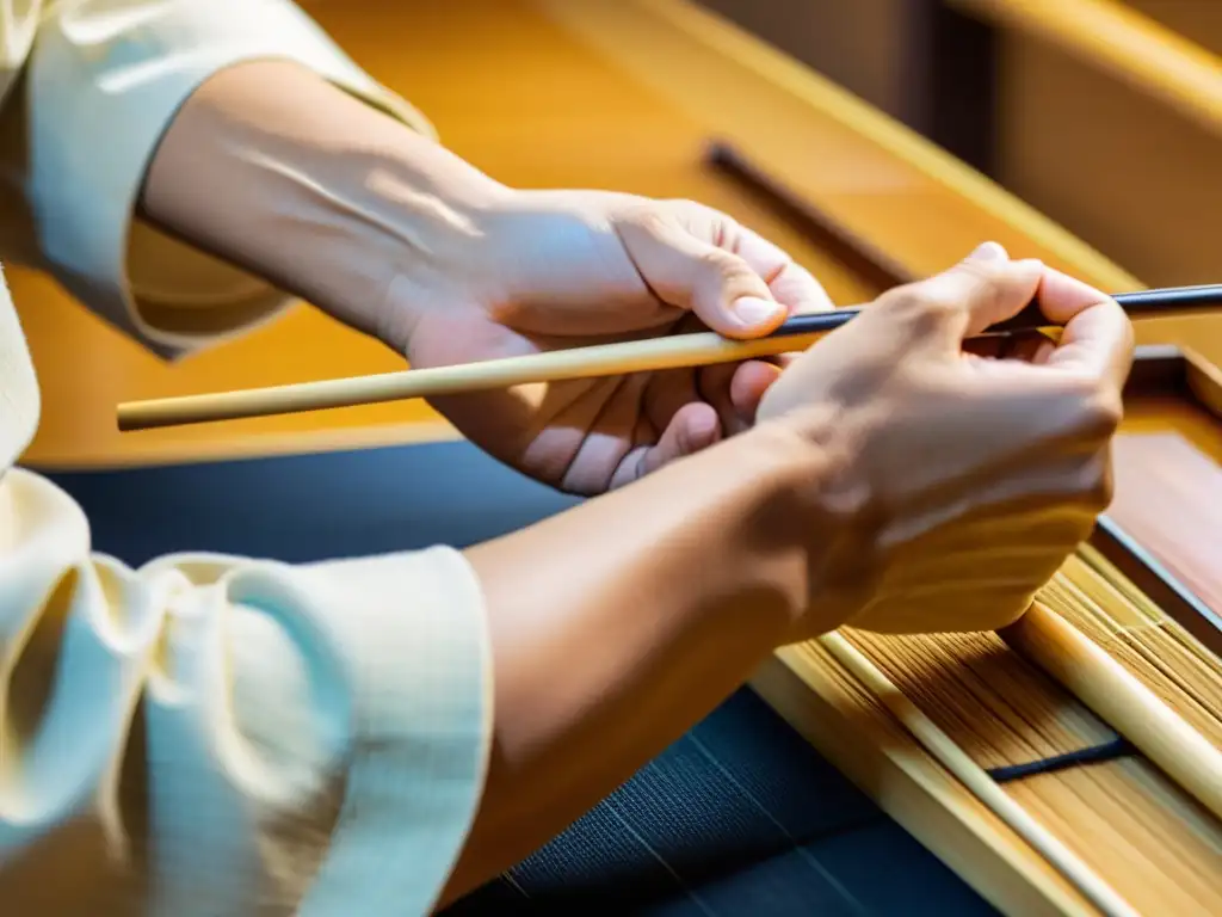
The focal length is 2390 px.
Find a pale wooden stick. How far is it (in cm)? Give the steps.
Location: (461, 380)
Opposite edges: (118, 419), (822, 332)
Span in the image = √((822 - 118)² + (419 - 332)²) = 709 px
Real span ≈ 22.5 cm
Distance = focal length · real span / span in the image = 2390 · 22.5 / 709 = 75.8 cm
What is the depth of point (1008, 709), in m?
0.77
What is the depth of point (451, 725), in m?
0.63
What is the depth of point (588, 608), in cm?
64.7
